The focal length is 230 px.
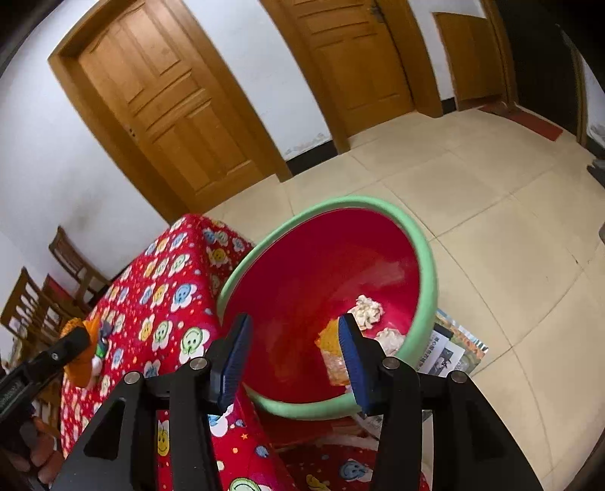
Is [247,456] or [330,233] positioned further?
[330,233]

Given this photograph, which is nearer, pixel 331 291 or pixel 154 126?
pixel 331 291

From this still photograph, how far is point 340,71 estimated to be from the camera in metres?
1.241

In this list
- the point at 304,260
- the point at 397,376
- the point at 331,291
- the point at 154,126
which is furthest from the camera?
the point at 154,126

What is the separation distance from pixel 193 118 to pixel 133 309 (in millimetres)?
1511

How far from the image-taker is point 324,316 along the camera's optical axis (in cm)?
41.8

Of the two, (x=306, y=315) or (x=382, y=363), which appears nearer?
(x=382, y=363)

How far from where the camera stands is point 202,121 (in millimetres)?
1309

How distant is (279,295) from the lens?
13.75 inches

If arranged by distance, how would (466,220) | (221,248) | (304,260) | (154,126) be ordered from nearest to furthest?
(304,260)
(221,248)
(466,220)
(154,126)

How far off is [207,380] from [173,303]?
206 millimetres

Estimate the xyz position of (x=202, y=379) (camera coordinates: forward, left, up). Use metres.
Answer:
(0.069, 0.033, -0.042)

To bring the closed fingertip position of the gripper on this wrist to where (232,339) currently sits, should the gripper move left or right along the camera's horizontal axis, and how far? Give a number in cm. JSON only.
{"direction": "left", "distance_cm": 2.8}

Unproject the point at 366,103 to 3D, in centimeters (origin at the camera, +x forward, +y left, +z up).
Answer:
(144.7, -53.6, 119.3)

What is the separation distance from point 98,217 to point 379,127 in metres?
2.359

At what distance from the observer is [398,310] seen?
37.2cm

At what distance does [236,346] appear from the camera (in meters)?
0.088

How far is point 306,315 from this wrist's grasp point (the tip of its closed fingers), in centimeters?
27.1

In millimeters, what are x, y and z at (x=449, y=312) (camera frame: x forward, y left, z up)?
(593, -467, -164)

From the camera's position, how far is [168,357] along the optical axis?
0.638ft

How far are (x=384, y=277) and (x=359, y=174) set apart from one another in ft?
3.477

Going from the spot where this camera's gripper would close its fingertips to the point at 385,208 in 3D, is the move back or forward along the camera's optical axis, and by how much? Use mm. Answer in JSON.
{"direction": "forward", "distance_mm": 89}

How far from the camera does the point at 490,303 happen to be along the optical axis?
1.741ft

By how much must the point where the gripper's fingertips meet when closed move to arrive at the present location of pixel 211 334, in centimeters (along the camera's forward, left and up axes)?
(6.6, 7.9, -3.3)

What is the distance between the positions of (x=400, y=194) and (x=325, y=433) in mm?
1038

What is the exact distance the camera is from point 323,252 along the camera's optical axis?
33.3 cm

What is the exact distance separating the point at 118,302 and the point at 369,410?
456 mm
